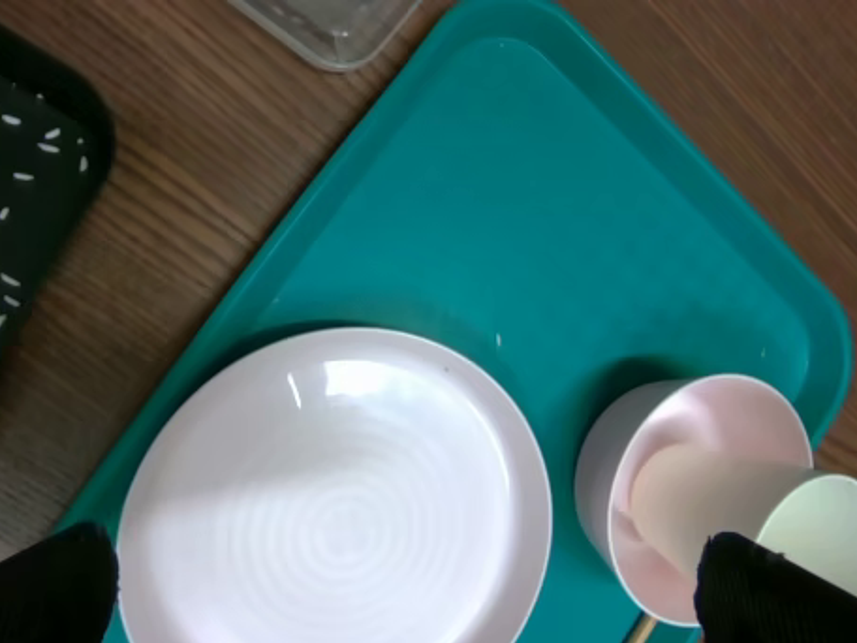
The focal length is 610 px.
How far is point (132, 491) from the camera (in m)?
0.230
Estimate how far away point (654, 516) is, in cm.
30.0
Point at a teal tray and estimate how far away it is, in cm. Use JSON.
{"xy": [517, 226], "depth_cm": 29.2}
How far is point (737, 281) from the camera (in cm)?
33.3
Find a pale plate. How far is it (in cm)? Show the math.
Pixel: (335, 527)
Opposite edges: (126, 502), (549, 502)
Span in the image = 549 - 126 = 423 px
Physical span ≈ 18.4 cm
Distance from the camera = focal length × physical span / span in the image = 610 × 18.4 / 423 = 26.5 cm
